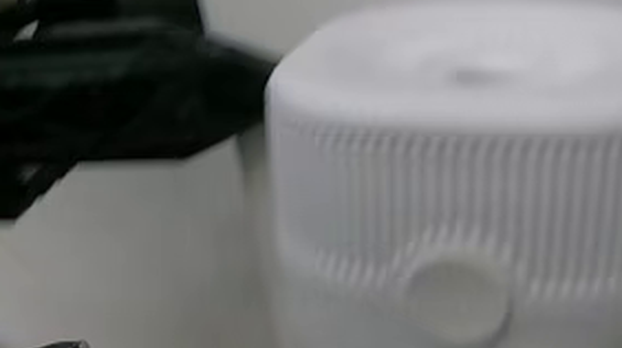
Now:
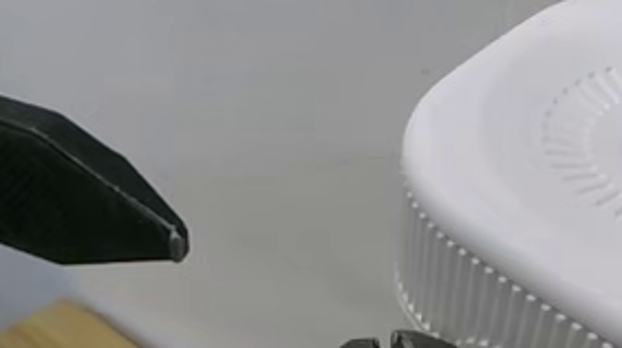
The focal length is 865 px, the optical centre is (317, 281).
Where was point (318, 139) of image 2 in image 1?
hidden
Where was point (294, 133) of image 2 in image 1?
hidden
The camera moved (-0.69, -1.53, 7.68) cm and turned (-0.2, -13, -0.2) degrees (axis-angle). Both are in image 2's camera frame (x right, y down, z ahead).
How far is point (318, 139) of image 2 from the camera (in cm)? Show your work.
Same point in image 1: hidden, so can't triangulate
Estimated depth: about 27.8 cm
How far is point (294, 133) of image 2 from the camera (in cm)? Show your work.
Same point in image 1: hidden, so can't triangulate
Estimated depth: about 28.5 cm
